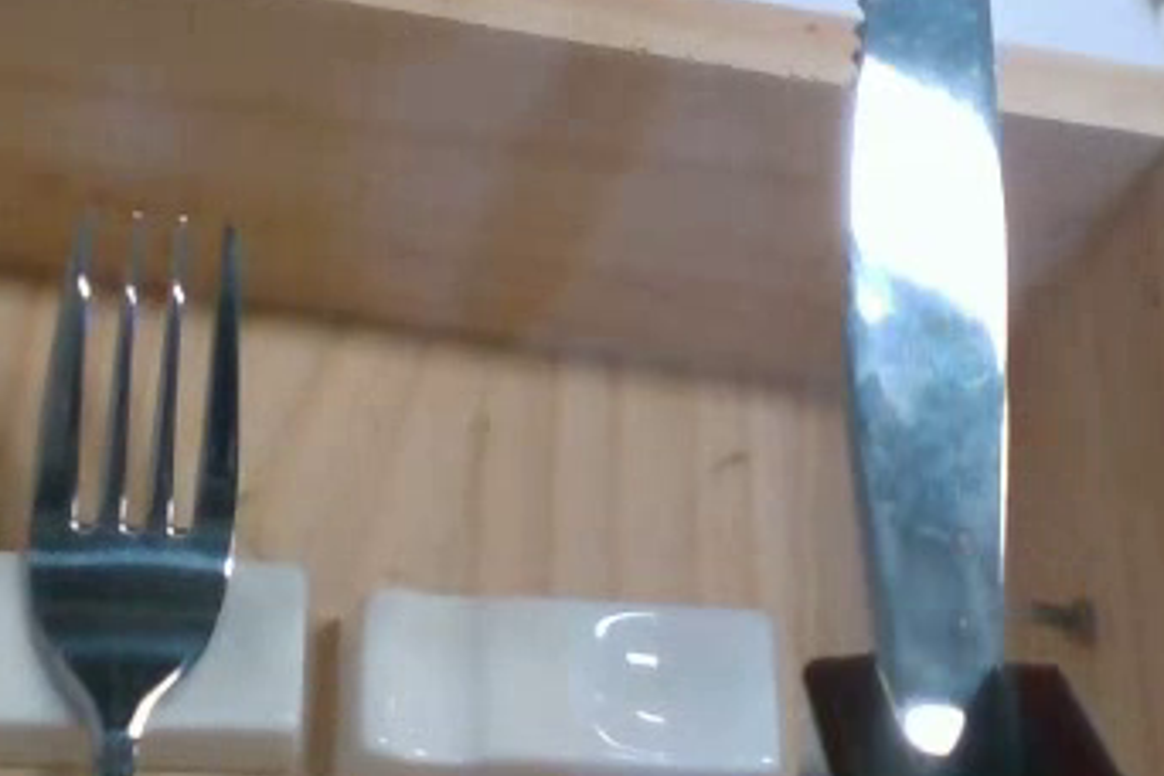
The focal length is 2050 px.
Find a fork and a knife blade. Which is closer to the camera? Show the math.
Fork: at (131, 553), depth ≈ 33.0 cm
Knife blade: at (927, 311), depth ≈ 18.2 cm
Depths: 18.2 < 33.0
Closer to the camera: knife blade
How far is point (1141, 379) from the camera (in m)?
0.340
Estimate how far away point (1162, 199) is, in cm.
34.3
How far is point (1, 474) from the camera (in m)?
0.367
